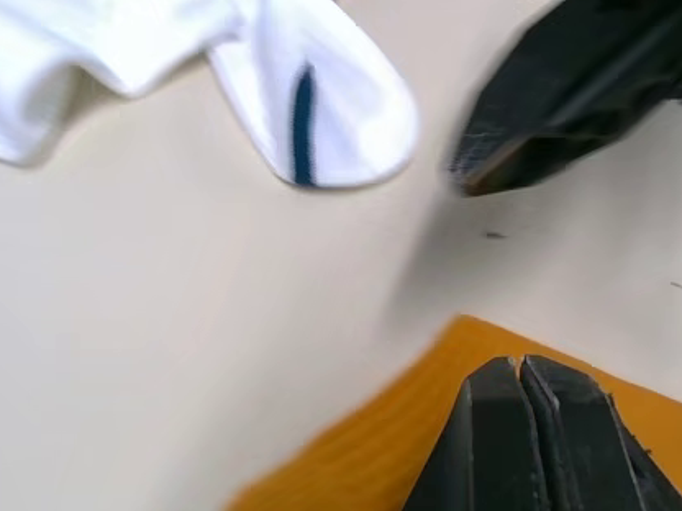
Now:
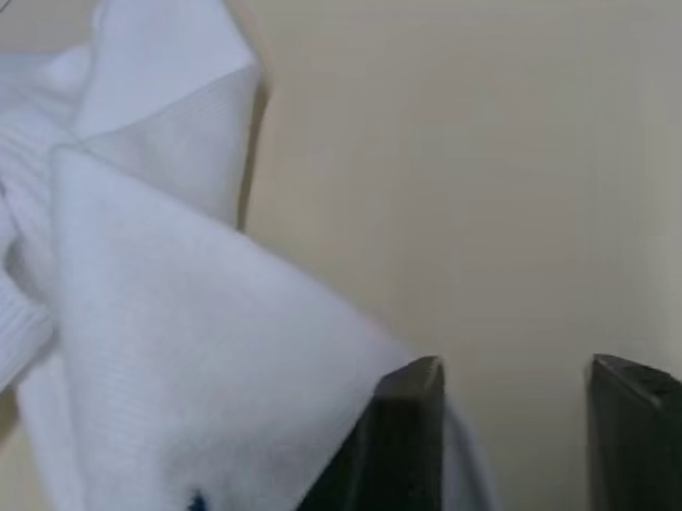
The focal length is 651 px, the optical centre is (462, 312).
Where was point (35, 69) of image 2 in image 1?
out of view
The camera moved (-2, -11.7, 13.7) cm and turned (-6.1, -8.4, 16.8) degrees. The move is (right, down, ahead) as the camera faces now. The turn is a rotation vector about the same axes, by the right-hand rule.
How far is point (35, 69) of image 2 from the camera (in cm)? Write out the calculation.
Same point in image 1: out of view, so can't triangulate
Depth by eye: about 15.9 cm
